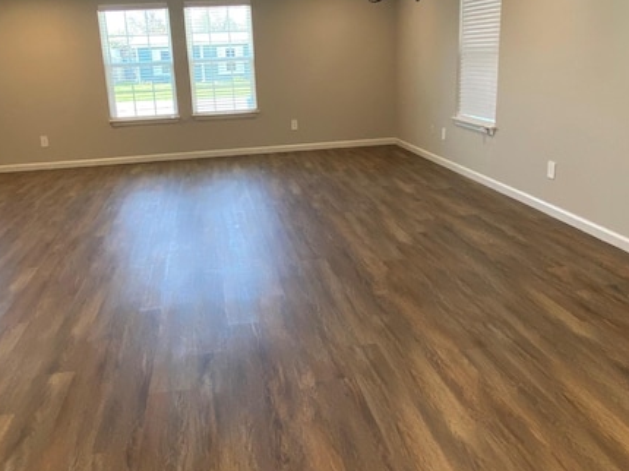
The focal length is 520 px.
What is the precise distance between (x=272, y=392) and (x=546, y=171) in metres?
3.33

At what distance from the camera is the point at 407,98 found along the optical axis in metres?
7.28

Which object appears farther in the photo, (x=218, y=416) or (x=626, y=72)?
(x=626, y=72)

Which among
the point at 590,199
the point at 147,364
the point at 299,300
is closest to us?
the point at 147,364

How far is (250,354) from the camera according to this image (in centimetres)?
261

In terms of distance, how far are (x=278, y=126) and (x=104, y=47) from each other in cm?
262

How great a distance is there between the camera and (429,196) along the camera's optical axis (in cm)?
520

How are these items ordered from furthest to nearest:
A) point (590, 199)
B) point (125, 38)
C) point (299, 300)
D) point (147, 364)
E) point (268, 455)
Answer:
point (125, 38), point (590, 199), point (299, 300), point (147, 364), point (268, 455)

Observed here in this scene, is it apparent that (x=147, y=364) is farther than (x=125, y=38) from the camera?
No

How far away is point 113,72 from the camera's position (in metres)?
6.86

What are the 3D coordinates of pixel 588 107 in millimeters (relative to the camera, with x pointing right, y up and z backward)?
(2040, 963, -3934)

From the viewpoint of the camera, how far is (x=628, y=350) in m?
2.59

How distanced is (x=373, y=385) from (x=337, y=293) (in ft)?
3.07

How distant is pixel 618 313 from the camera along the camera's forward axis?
2.93 m

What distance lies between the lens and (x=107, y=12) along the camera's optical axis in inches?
260

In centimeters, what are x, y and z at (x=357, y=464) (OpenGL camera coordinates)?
(15, -81, -193)

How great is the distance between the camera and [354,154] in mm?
7299

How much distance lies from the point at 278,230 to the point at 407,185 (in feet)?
6.22

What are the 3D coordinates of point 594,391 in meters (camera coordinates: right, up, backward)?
(1.17, -0.64, -2.30)

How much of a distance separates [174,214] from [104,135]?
2.95 meters

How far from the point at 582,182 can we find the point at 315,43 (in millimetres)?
4415

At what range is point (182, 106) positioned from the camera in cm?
712

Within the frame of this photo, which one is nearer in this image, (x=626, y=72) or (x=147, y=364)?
(x=147, y=364)
